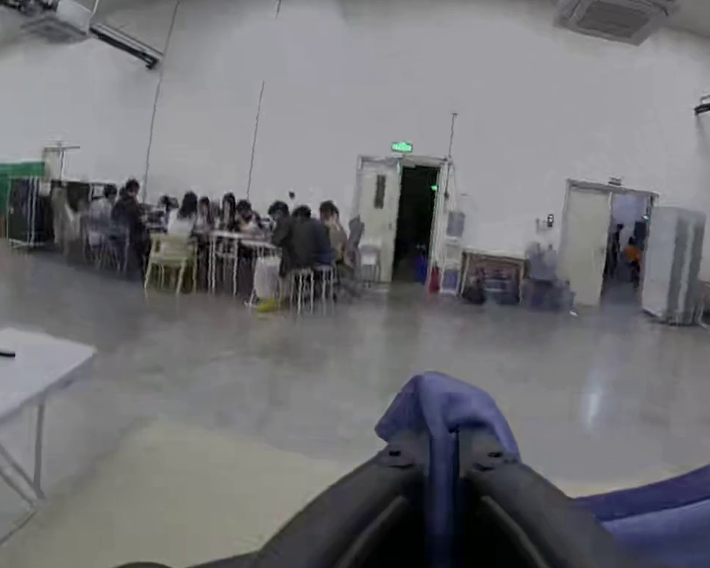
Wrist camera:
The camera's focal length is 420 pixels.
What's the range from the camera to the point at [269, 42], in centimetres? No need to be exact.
701 cm
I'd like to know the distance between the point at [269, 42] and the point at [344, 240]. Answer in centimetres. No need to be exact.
436 cm
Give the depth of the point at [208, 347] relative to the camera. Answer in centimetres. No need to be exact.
348 cm
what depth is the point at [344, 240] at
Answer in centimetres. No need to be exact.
570 cm
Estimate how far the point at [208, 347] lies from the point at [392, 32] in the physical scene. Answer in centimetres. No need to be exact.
607 cm
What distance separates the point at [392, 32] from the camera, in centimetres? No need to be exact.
654 cm
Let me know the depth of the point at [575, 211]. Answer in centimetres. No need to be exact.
638 cm
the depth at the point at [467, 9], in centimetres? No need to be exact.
619 cm
